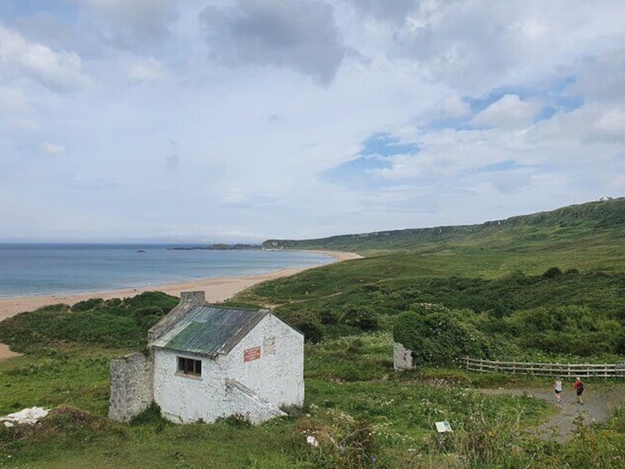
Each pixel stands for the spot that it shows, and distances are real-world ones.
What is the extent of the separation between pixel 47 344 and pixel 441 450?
40.1 metres

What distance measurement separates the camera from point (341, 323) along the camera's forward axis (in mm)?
42971

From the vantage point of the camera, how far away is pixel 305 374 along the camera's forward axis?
84.6ft

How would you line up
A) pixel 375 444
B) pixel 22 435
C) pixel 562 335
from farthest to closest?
pixel 562 335, pixel 22 435, pixel 375 444

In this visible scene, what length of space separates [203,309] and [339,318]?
26286 millimetres

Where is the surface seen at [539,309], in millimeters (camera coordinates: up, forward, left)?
(-5372, 32194, -16249)

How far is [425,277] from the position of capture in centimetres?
7145

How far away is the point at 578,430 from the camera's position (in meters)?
9.82

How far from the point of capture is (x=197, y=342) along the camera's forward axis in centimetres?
1702

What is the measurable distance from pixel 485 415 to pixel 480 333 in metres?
11.6

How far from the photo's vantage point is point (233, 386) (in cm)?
1553

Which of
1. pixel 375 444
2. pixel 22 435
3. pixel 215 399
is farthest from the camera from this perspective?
pixel 215 399

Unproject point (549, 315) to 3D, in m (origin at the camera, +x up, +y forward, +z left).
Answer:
(-5.56, 30.92, -16.36)

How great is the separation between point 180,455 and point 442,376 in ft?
51.6

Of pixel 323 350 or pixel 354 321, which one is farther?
pixel 354 321

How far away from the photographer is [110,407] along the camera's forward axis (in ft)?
55.2

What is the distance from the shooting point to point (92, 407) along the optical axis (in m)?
18.8

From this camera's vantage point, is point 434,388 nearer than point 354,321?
Yes

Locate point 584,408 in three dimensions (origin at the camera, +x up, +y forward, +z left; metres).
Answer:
(-7.14, 18.33, -11.15)

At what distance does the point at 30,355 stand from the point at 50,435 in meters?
27.9

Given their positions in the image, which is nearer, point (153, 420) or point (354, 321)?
point (153, 420)

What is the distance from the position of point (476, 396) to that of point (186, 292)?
43.0 ft

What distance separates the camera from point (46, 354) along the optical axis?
3672cm
